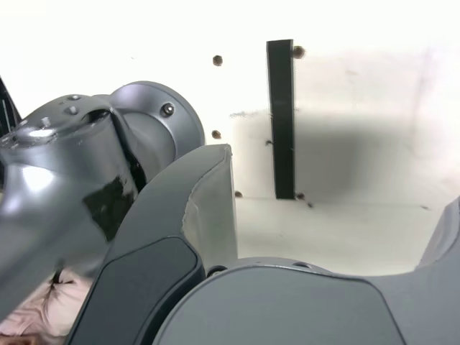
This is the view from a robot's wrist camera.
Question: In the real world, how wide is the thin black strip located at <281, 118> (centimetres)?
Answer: 1.9 centimetres

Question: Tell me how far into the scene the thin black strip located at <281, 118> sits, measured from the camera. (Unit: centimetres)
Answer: 24.3 centimetres

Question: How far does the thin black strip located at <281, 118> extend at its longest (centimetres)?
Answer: 14.8 centimetres

